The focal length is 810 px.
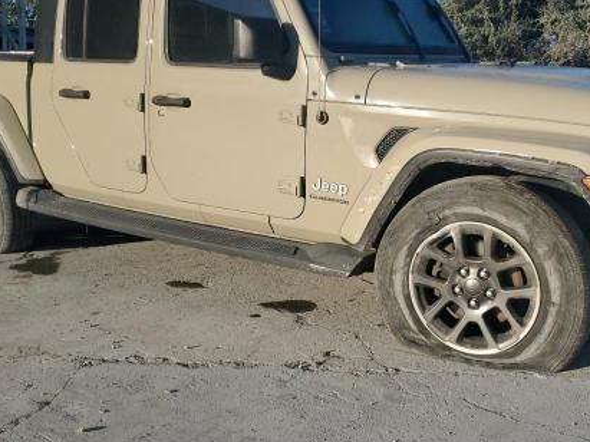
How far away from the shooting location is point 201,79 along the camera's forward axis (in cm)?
457

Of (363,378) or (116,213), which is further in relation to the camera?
(116,213)

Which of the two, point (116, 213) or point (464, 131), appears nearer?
point (464, 131)

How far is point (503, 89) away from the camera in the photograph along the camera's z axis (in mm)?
3666

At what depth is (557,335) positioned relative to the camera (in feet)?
11.8

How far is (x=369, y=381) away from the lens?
3.73 metres

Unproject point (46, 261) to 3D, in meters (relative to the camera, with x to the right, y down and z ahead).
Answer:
(-1.77, 0.29, 5.89)

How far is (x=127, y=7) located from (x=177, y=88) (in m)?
0.72

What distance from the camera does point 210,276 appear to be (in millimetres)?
5471

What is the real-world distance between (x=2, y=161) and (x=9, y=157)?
0.18 metres

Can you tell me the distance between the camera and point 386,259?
13.0 feet

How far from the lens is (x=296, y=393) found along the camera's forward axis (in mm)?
3596

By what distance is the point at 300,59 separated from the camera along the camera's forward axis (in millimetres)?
4169

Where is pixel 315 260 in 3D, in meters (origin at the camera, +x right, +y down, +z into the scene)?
(0.10, 0.20, 4.15)

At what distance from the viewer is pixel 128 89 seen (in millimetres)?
4935

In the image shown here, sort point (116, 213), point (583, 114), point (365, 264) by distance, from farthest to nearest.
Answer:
point (116, 213)
point (365, 264)
point (583, 114)

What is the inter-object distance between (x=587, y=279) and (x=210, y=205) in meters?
2.13

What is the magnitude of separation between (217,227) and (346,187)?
101cm

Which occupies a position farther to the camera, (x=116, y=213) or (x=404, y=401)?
(x=116, y=213)

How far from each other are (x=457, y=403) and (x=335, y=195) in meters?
1.24

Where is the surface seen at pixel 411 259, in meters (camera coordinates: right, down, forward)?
(0.56, 0.18, 3.89)

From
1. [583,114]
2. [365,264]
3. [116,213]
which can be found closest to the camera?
[583,114]

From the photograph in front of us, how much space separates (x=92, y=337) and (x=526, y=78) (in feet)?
8.36
